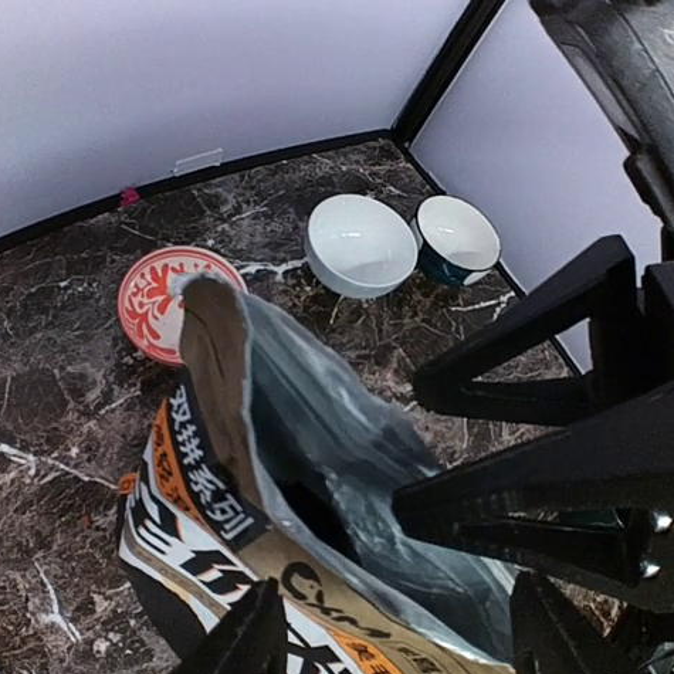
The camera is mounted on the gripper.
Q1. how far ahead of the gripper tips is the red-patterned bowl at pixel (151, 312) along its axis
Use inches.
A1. About 12.4 inches along the axis.

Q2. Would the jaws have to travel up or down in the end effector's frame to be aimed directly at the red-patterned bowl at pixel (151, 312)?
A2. Shift down.

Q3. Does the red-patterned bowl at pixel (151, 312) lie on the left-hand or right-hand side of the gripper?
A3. Confirmed: left.

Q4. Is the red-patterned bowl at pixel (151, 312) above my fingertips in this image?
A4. Yes.

